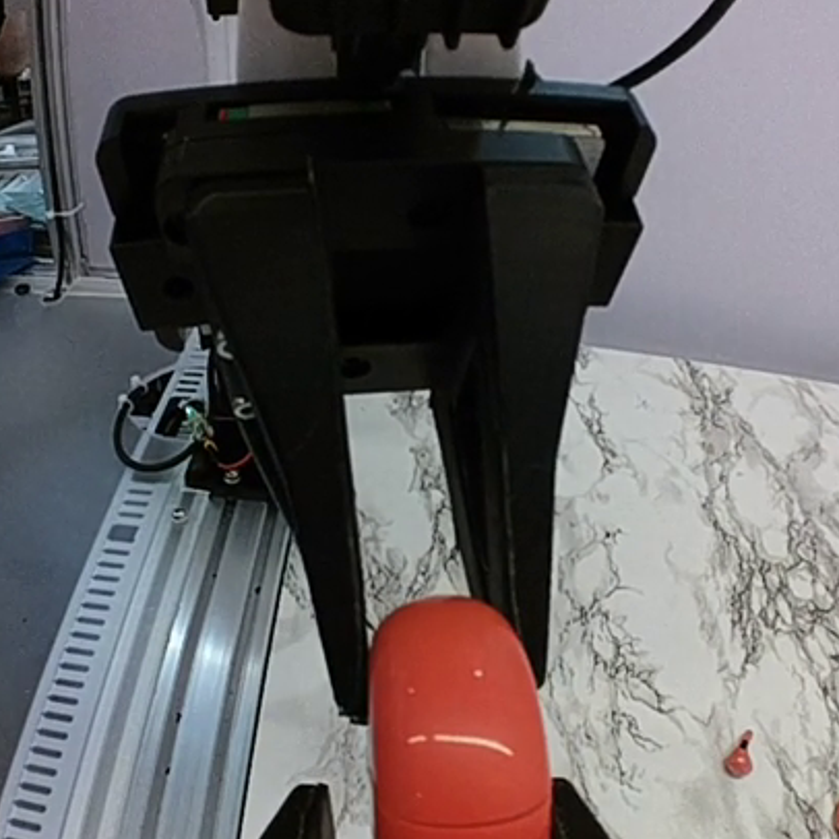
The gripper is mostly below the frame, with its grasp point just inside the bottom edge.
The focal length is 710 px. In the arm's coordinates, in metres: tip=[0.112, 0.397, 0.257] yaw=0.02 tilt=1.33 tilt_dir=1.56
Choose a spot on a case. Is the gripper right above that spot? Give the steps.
Case: pixel (459, 790)
Spot straight below the gripper: (434, 815)
Gap right in the image ≈ -0.001 m
Gap up in the image ≈ -0.008 m, ignoring height (the point only appears above the landing spot because of the viewpoint)
Image right, in the arm's axes = (cos(yaw), sin(yaw)) = (cos(0.02), sin(0.02)) = (1.000, 0.020)
Image up, in the arm's axes = (-sin(yaw), cos(yaw)) = (-0.020, 1.000)
Move = gap right × image right + gap up × image up = -0.001 × (1.000, 0.020) + (-0.008) × (-0.020, 1.000) = (-0.001, -0.008) m
New position = tip + move = (0.112, 0.397) + (-0.001, -0.008) = (0.111, 0.389) m
Distance to move = √((-0.001)² + (-0.008)²) = 0.008 m
Lined up (within 0.02 m)? 0.008 < 0.02, so yes
